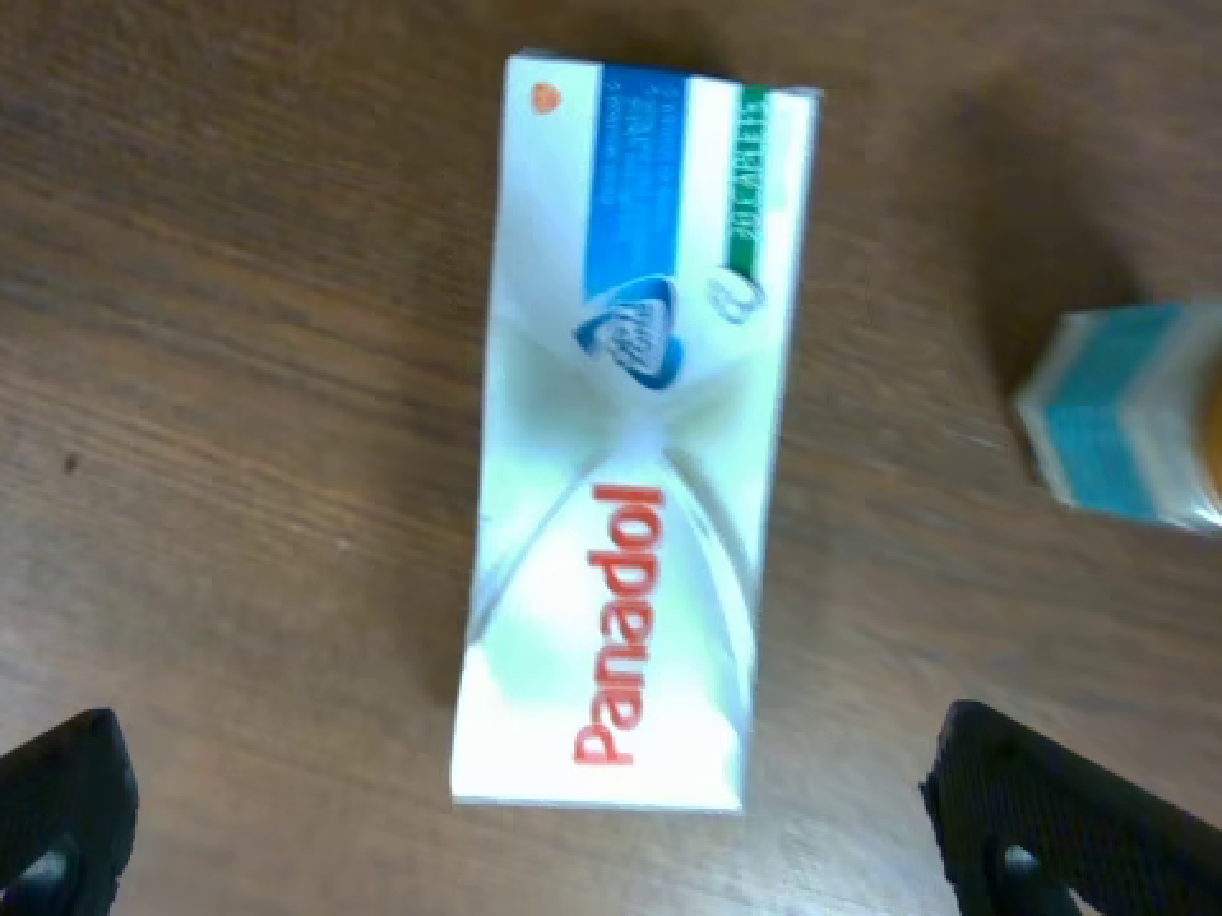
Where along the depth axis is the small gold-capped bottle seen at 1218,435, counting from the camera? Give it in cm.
It's 12.8 centimetres away.
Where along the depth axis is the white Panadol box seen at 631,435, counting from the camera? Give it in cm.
It's 13.3 centimetres away.
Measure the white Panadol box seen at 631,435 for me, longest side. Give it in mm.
122 millimetres.
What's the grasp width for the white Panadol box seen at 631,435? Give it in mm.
Approximately 49 millimetres.
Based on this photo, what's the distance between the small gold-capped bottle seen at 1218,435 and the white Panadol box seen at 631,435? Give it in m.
Somewhere around 0.091 metres.
